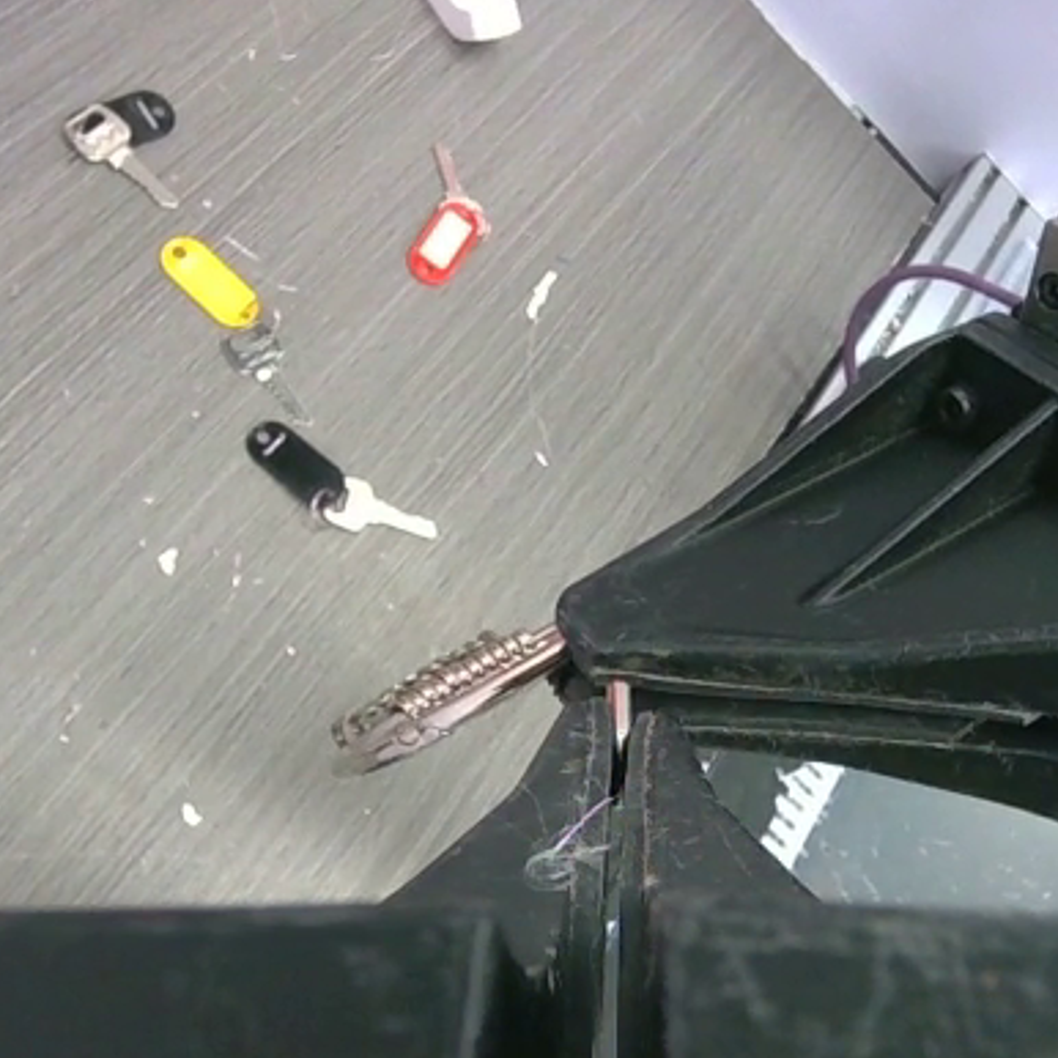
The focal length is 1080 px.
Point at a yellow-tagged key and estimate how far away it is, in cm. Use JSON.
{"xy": [201, 275], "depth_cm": 48.2}
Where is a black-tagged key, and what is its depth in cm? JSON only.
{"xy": [146, 111], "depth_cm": 48.5}
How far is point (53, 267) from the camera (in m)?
0.456
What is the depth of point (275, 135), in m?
0.515
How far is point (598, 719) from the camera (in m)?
0.133
